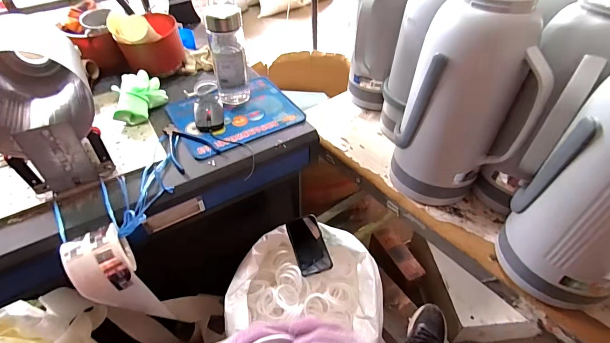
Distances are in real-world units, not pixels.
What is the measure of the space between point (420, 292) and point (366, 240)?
303mm

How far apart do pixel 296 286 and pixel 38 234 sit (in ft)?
1.698

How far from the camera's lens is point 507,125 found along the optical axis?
52.7 centimetres

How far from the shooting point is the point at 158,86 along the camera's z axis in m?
0.744

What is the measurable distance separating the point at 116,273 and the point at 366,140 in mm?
573

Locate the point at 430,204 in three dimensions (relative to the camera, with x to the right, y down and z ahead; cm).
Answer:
(24.8, 6.5, 64.1)

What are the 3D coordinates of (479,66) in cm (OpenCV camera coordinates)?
(24.5, -14.7, 45.5)

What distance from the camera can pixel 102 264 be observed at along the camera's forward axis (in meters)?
0.486

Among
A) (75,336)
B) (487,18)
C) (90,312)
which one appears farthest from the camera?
(90,312)

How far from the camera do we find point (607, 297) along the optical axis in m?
0.487

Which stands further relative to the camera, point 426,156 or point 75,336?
point 75,336

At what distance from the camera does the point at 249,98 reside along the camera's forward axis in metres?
0.779

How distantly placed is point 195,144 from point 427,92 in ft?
1.456

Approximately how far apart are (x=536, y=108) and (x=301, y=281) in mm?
589

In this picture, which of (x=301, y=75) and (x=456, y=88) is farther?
(x=301, y=75)

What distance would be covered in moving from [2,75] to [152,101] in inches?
10.48

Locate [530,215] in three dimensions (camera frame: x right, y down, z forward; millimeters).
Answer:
(322, 63, 463)

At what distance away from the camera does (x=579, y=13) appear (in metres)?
0.445

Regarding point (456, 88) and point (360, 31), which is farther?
point (360, 31)

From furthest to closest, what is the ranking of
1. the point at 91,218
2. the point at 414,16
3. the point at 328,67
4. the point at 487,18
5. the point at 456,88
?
the point at 328,67, the point at 414,16, the point at 91,218, the point at 456,88, the point at 487,18

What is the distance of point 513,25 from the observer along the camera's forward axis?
42.1 centimetres

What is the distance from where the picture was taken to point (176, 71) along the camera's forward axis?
33.12 inches

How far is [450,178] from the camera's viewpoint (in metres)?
0.590
